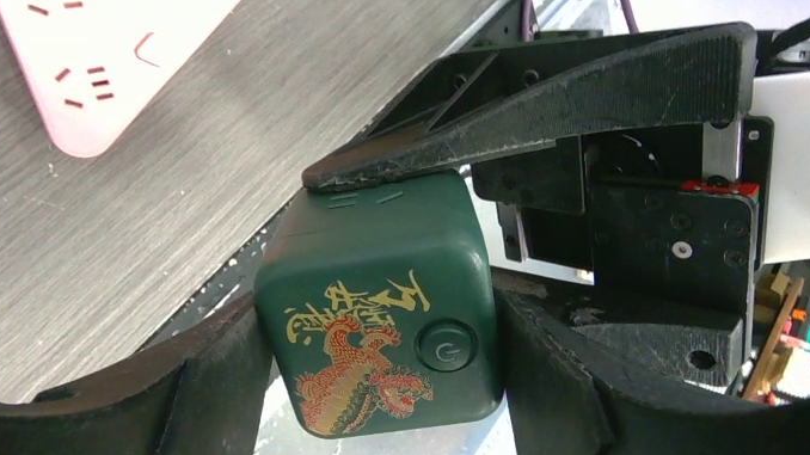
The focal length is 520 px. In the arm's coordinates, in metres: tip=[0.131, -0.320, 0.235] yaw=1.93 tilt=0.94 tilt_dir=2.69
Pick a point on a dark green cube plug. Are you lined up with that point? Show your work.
Dark green cube plug: pixel (373, 276)
Spot straight below the gripper: (125, 186)
Error right in the image ≈ -0.022 m, ignoring height (the point only appears right of the landing spot because of the viewpoint)
Error up in the image ≈ 0.017 m, ignoring height (the point only appears below the landing spot because of the viewpoint)
Image right, in the arm's axes = (cos(yaw), sin(yaw)) = (cos(1.93), sin(1.93)) = (-0.352, 0.936)
Image up, in the arm's axes = (-sin(yaw), cos(yaw)) = (-0.936, -0.352)
Move = error right × image right + error up × image up = -0.022 × (-0.352, 0.936) + 0.017 × (-0.936, -0.352) = (-0.008, -0.027) m
Goal = tip + move = (0.131, -0.320) + (-0.008, -0.027) = (0.123, -0.347) m
Distance to move = √((-0.008)² + (-0.027)²) = 0.028 m
Lined up (within 0.02 m)? 0.028 ≥ 0.02, so no
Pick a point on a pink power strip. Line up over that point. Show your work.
Pink power strip: pixel (112, 13)
Spot straight below the gripper: (125, 186)
Error right in the image ≈ -0.008 m
Error up in the image ≈ 0.090 m
Image right, in the arm's axes = (cos(yaw), sin(yaw)) = (cos(1.93), sin(1.93)) = (-0.352, 0.936)
Image up, in the arm's axes = (-sin(yaw), cos(yaw)) = (-0.936, -0.352)
Move = error right × image right + error up × image up = -0.008 × (-0.352, 0.936) + 0.090 × (-0.936, -0.352) = (-0.081, -0.039) m
Goal = tip + move = (0.131, -0.320) + (-0.081, -0.039) = (0.050, -0.359) m
Distance to move = √((-0.081)² + (-0.039)²) = 0.090 m
Lined up already (within 0.02 m)? 0.090 ≥ 0.02, so no
